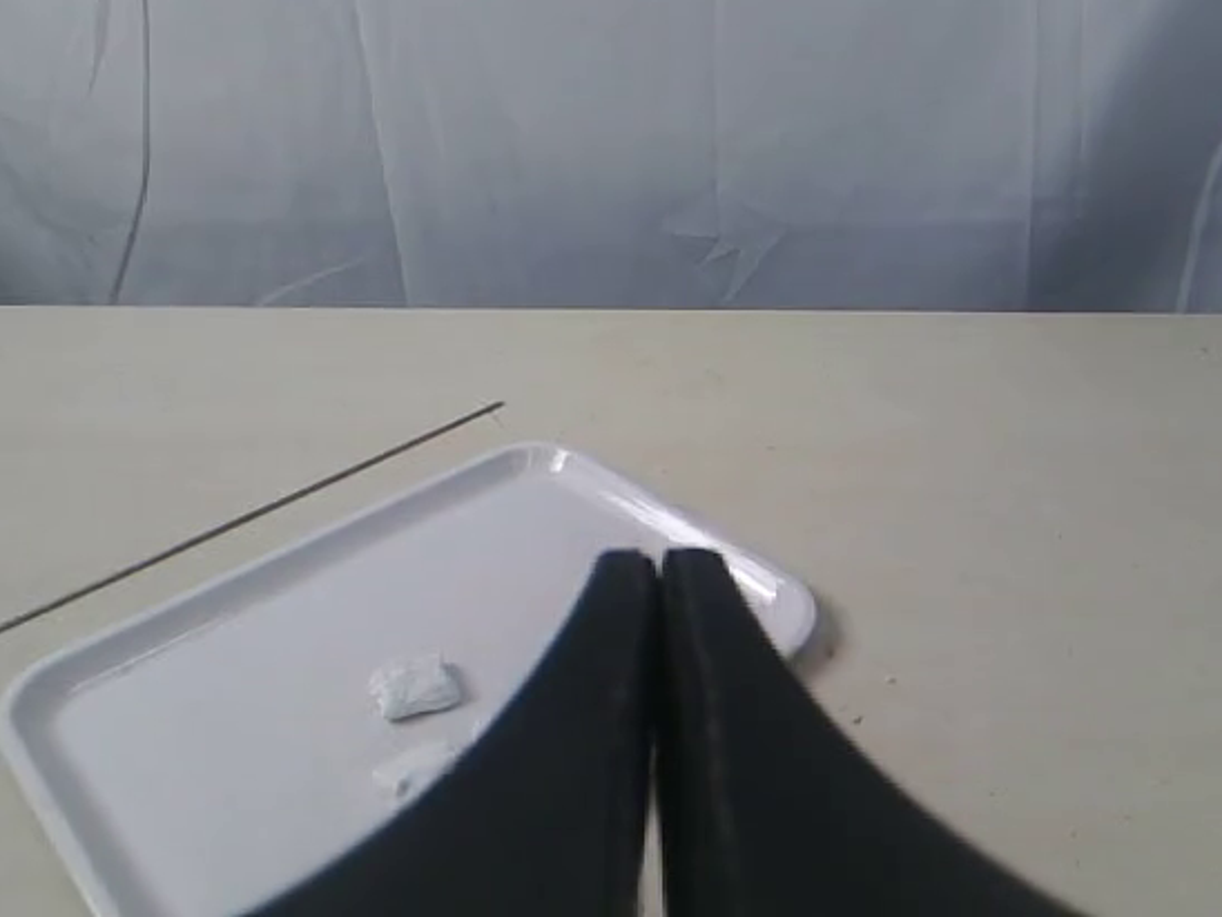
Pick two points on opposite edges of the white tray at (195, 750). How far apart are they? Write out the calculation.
Real span: about 25.8 cm
Edges: (47, 830), (697, 524)
Span in pixels = sqrt((697 - 47)^2 + (830 - 524)^2) = 718 px
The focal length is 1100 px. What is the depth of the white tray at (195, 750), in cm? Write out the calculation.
Depth = focal length * real span / span in pixels = 1100 * 25.8 / 718 = 39.5 cm
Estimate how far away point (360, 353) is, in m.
0.663
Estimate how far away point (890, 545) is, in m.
0.484
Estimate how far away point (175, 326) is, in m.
0.702
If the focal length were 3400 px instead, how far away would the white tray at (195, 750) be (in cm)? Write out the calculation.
Depth = focal length * real span / span in pixels = 3400 * 25.8 / 718 = 122.2 cm
